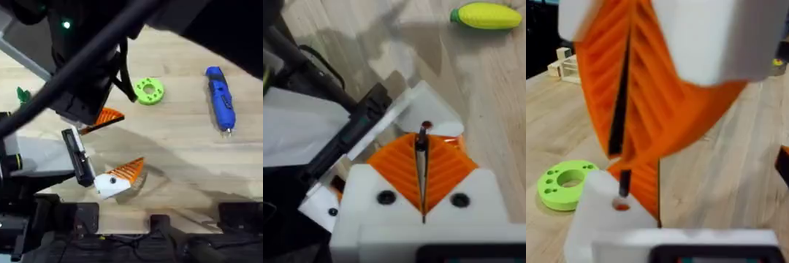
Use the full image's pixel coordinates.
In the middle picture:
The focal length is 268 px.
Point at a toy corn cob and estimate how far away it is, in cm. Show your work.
Pixel: (485, 17)
Edges: (451, 12), (522, 19)
Span in pixels = sqrt((522 - 451)^2 + (19 - 12)^2) = 71 px
True span ≈ 9.2 cm
Depth = focal length * true span / span in pixels = 268 * 9.2 / 71 = 34.7 cm
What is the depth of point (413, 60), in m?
0.387
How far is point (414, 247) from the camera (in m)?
0.097
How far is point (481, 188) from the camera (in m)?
0.134
